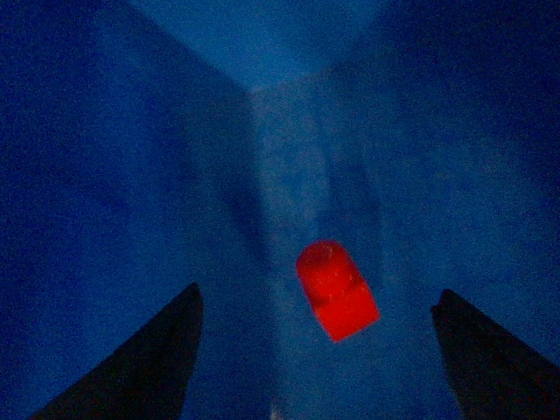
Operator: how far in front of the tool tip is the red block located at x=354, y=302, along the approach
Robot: 5.1 centimetres
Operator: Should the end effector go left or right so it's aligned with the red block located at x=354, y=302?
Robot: right
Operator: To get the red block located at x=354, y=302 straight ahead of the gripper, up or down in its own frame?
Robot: down
